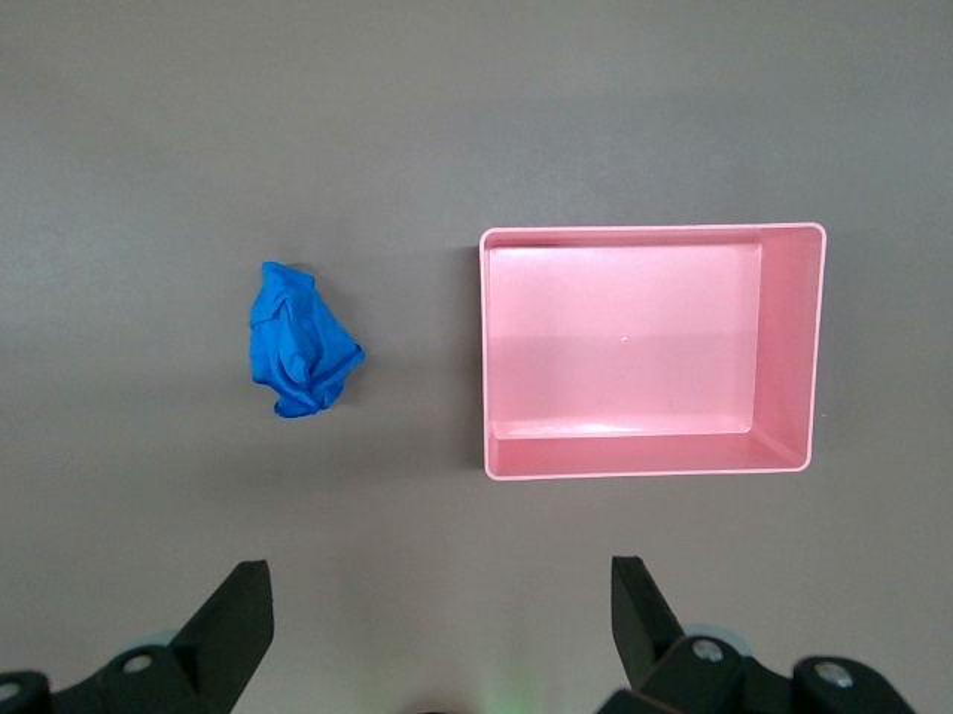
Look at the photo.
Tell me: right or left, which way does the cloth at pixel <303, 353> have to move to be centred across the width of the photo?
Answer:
Right
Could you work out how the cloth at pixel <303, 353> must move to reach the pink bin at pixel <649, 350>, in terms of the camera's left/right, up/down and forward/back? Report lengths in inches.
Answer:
Right by 14.3 inches, up by 0.2 inches, forward by 2.3 inches
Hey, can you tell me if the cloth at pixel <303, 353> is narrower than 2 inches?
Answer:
No
